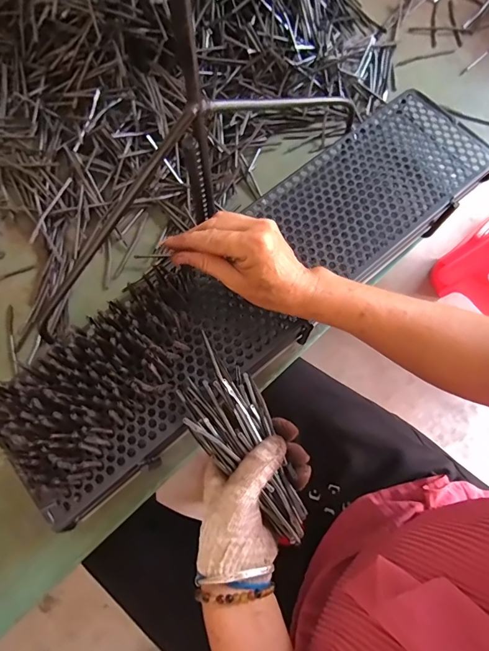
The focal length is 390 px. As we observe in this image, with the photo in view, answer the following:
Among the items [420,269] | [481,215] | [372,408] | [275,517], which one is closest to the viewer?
[275,517]

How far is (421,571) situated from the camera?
0.256 meters

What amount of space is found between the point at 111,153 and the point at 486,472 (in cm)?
113.2

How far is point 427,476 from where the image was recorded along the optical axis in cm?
42.5

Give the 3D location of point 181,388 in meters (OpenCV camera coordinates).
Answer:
(-0.060, 0.060, 0.365)

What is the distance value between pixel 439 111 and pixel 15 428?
22.42 inches

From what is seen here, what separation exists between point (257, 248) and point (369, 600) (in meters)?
0.265

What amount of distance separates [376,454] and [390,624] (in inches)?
8.41

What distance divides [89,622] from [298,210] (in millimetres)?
1069

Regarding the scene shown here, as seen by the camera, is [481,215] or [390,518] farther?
[481,215]

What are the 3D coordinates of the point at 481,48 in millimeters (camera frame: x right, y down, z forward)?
(374, -436, 607)

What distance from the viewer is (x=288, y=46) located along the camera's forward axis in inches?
21.64

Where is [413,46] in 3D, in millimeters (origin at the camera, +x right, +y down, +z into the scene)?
(260, -430, 593)

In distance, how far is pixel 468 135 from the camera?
1.495 ft

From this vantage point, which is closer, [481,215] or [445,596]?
[445,596]

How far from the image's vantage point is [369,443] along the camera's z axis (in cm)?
45.0

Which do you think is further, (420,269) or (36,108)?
(420,269)

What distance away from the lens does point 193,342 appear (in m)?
0.384

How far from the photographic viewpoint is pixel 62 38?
526 millimetres

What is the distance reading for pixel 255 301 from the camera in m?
0.345

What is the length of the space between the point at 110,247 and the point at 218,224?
23.0 cm

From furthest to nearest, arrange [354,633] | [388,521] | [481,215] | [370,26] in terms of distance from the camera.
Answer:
[481,215] > [370,26] > [388,521] > [354,633]

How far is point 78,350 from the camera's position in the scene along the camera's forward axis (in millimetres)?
349
